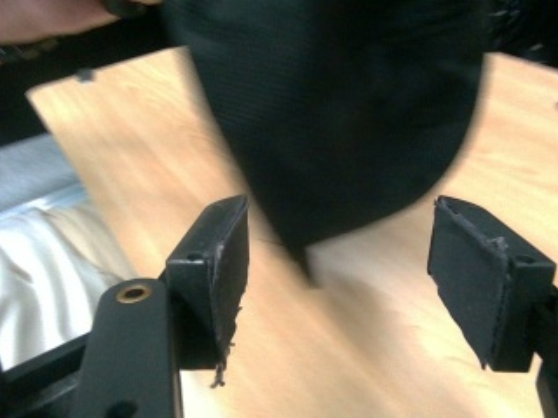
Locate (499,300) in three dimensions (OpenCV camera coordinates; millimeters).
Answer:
(42, 17, 69)

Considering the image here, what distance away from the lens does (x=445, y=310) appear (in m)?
0.26

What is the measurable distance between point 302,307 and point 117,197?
219mm

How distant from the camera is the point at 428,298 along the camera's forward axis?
267 millimetres

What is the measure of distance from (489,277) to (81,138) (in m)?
0.49

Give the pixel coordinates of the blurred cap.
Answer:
(326, 105)

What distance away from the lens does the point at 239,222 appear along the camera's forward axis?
8.9 cm

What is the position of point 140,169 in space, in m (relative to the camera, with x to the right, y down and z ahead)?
(-0.145, -0.042, 0.409)

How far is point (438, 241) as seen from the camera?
94 millimetres

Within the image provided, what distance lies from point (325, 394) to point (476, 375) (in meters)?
0.10

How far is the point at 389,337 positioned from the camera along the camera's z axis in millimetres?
249

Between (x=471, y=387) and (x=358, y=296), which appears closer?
(x=471, y=387)

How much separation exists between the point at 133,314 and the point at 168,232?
28.3 centimetres

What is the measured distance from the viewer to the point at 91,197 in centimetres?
38.2

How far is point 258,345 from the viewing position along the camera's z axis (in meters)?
0.25

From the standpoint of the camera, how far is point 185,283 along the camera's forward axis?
71 mm

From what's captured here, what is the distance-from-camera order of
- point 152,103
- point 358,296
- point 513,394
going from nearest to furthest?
point 513,394, point 358,296, point 152,103

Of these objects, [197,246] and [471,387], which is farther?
[471,387]
